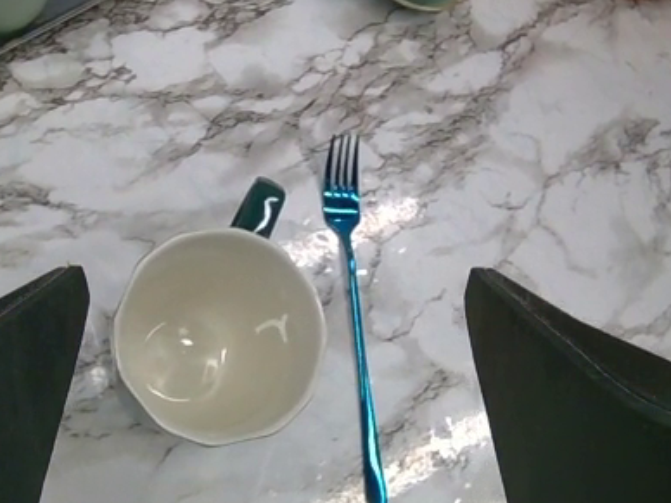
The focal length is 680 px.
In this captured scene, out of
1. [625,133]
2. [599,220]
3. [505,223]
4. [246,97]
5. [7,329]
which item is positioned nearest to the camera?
[7,329]

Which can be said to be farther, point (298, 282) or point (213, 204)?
point (213, 204)

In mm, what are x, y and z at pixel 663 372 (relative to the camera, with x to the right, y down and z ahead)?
(43, 16, 91)

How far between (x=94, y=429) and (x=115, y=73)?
201mm

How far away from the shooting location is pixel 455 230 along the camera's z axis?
0.446 m

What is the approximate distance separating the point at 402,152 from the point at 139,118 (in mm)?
170

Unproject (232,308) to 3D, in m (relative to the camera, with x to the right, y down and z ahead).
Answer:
(-0.051, 0.028, 0.335)

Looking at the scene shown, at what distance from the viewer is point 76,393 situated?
13.40 inches

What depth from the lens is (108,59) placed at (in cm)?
38.9

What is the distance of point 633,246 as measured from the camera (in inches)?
19.56

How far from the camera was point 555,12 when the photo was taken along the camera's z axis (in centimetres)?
53.2

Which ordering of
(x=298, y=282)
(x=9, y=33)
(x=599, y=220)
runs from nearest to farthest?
(x=298, y=282), (x=9, y=33), (x=599, y=220)

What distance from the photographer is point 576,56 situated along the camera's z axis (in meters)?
0.527

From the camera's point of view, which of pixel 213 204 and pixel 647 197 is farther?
pixel 647 197

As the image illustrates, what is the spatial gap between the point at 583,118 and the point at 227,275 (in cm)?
33.4

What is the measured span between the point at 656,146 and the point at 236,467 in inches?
15.69

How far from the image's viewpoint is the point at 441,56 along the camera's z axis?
479mm

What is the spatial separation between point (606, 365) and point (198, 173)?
0.327 metres

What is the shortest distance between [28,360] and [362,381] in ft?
0.953

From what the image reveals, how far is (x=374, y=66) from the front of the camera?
456 mm

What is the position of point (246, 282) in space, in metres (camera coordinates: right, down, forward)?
(-0.040, 0.013, 0.302)

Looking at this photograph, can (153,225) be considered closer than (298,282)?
No

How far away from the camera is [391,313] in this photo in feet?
1.359
